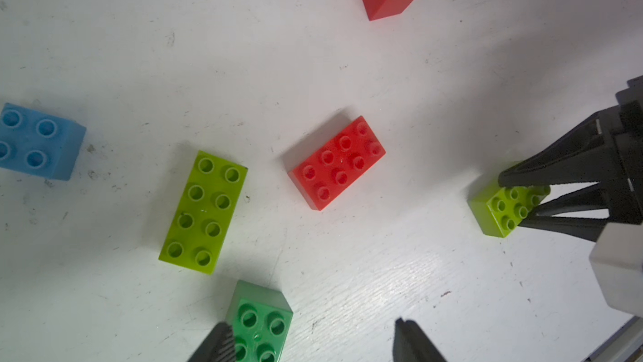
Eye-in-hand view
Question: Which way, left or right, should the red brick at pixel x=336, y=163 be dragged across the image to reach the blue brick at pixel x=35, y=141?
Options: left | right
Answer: left

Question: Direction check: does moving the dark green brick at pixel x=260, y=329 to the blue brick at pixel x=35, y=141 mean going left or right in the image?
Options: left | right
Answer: left

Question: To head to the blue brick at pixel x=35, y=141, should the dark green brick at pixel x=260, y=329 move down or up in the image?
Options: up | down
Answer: up

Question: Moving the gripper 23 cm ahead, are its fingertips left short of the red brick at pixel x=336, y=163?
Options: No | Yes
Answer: No

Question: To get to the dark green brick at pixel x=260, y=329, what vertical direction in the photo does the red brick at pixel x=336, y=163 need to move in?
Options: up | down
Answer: down

